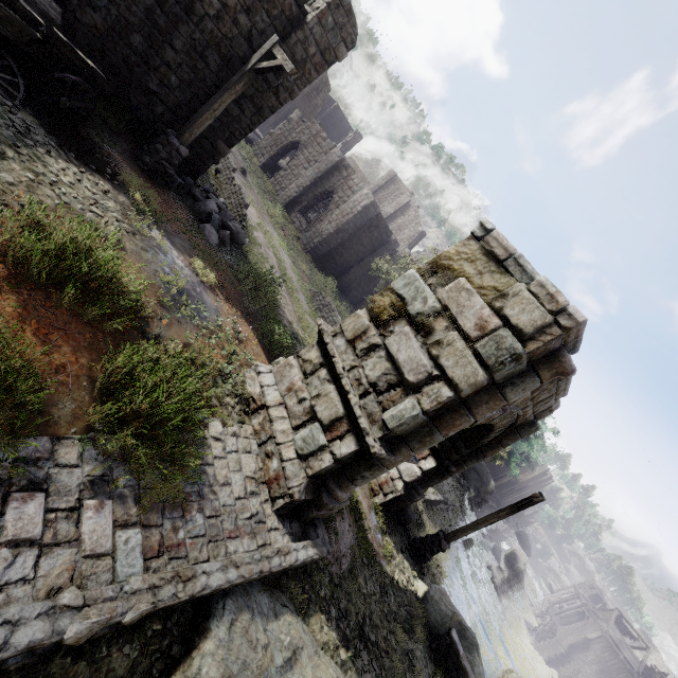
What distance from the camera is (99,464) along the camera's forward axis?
4.13 metres

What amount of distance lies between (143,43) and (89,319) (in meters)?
8.30

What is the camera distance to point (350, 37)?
1002cm

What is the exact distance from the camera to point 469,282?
6094 millimetres

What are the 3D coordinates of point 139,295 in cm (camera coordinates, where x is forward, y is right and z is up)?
(557, -328, 72)

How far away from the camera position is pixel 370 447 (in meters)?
5.71

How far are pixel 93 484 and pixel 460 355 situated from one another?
538 cm

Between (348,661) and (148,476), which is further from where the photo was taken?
(348,661)

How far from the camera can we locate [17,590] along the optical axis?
297 centimetres

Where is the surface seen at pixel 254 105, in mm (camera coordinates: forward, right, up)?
(10570, -2626, 7284)

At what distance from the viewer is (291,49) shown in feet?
32.0

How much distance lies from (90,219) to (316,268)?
17209 mm

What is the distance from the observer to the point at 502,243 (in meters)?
5.99

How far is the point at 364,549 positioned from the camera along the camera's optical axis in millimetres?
9055

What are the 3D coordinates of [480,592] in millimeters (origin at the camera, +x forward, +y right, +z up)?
(23562, 9830, -17635)

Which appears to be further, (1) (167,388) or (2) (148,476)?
(1) (167,388)

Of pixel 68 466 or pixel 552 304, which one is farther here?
pixel 552 304

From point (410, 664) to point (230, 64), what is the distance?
16200 mm

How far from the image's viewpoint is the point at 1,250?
4238mm

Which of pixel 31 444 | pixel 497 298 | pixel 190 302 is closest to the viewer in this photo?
pixel 31 444

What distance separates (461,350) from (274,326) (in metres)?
5.92

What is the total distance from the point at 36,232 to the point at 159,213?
4.15 metres

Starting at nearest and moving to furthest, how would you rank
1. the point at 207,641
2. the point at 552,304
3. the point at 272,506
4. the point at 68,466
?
the point at 68,466 < the point at 207,641 < the point at 552,304 < the point at 272,506
